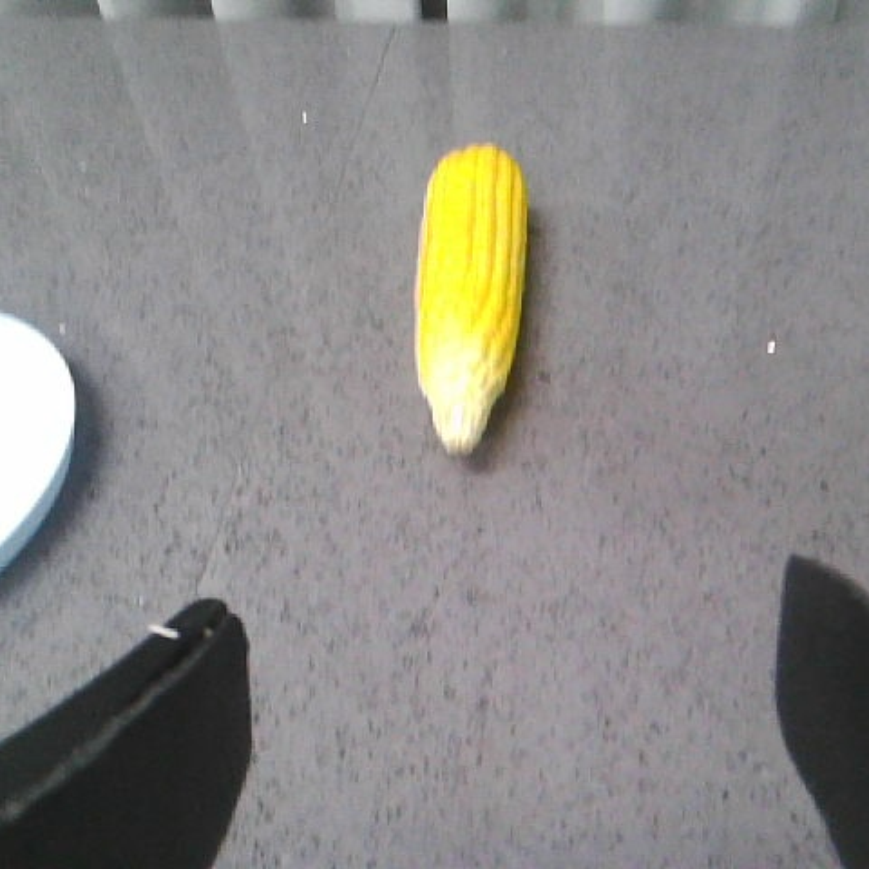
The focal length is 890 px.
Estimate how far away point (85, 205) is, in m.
0.500
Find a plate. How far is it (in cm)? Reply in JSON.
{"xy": [2, 399], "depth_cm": 39.1}
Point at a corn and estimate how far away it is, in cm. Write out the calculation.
Pixel: (473, 239)
Edges: (415, 295), (520, 302)
Apparent size = √((520 - 415)² + (302 - 295)²) = 105 px
Physical size ≈ 4.6 cm
Depth = focal length · physical size / apparent size = 890 · 4.6 / 105 = 39.0 cm
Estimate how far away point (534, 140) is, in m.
0.538
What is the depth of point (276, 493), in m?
0.359
